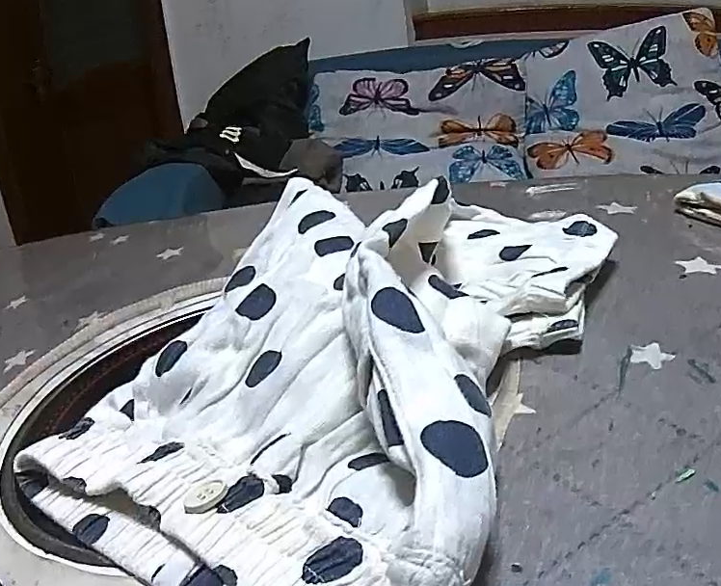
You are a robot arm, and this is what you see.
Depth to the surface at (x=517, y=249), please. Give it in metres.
0.399
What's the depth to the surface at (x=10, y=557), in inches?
9.6
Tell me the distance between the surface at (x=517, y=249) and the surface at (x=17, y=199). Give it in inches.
107.6
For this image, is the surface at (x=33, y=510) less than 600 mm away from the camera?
Yes
